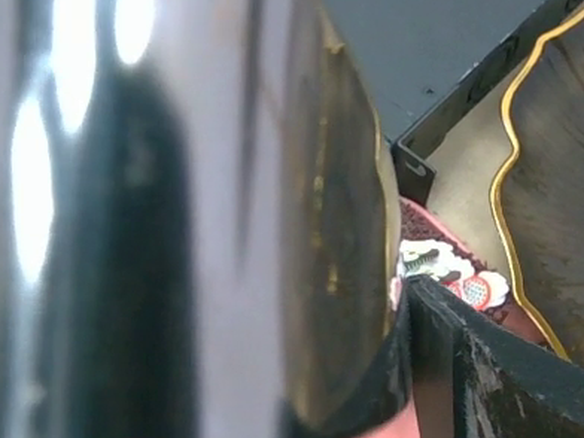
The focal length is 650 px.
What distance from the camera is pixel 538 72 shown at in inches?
11.05

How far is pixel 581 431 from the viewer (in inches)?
2.40

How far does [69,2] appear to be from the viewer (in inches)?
2.97

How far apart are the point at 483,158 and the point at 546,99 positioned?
3.8 centimetres

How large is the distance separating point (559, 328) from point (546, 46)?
127mm

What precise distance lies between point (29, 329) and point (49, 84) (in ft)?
0.090

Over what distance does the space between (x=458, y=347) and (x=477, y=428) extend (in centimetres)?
1.4

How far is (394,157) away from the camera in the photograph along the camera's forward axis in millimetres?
262

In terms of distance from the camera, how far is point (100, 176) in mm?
71

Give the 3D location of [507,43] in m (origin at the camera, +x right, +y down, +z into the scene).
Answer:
(0.095, -0.077, 0.285)

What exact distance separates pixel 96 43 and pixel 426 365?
8.2 centimetres

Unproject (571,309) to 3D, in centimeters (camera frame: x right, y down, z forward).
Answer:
(10.4, 3.4, 24.2)

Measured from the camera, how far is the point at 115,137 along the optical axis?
0.237 ft

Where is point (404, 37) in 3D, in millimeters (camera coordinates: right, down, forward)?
(49, -79, 282)

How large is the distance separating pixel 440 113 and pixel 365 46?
0.044 meters

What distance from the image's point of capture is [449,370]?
4.08 inches

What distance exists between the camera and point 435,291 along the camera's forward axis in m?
0.129

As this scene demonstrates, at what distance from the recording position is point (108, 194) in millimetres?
71
